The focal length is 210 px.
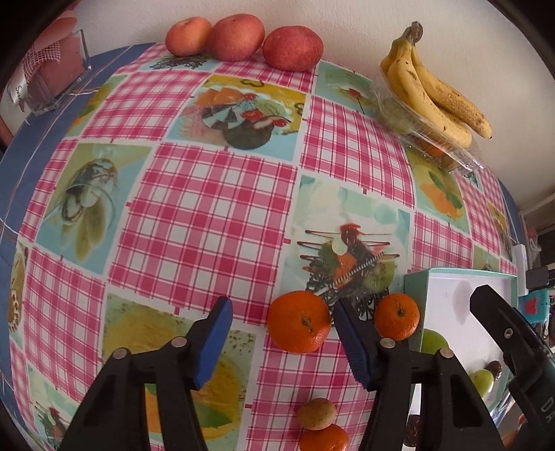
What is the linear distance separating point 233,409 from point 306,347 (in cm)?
7.3

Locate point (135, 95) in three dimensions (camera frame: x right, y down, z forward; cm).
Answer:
(-16.3, -16.7, 15.3)

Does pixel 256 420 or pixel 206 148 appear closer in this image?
pixel 256 420

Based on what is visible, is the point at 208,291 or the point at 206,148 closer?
the point at 208,291

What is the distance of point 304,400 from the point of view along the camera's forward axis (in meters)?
0.124

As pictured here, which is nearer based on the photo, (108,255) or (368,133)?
(108,255)

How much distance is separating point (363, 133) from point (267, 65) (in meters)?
0.159

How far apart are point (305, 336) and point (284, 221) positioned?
0.267 ft

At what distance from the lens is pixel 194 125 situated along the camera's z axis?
0.512 ft

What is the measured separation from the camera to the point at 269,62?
19.8 cm

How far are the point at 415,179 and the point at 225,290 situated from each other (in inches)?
8.57

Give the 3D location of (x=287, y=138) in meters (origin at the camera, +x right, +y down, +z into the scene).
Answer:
(0.005, -0.093, 0.170)

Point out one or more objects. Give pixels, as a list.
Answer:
- white tag (17, 92)
- clear glass holder (58, 86)

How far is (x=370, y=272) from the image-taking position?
15.9 centimetres

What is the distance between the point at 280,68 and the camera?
0.202 metres

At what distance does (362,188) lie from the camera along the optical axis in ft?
0.565

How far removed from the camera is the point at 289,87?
0.651 ft

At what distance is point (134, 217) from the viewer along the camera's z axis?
131 mm
